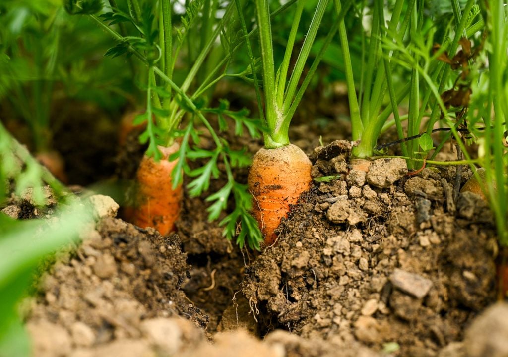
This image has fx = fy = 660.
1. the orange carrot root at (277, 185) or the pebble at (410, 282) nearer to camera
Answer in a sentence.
Comparing the orange carrot root at (277, 185) with the pebble at (410, 282), the nearer to the camera is the pebble.
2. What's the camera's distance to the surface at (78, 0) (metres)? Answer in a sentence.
Along the camera's viewing axis, the surface at (78, 0) is 0.344 metres out.
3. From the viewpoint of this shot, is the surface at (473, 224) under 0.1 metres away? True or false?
False.
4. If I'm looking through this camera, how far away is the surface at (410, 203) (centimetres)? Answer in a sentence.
The surface at (410, 203) sits 35.0 centimetres from the camera.
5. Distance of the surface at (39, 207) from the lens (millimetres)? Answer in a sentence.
The distance between the lens and the surface at (39, 207) is 362 millimetres.
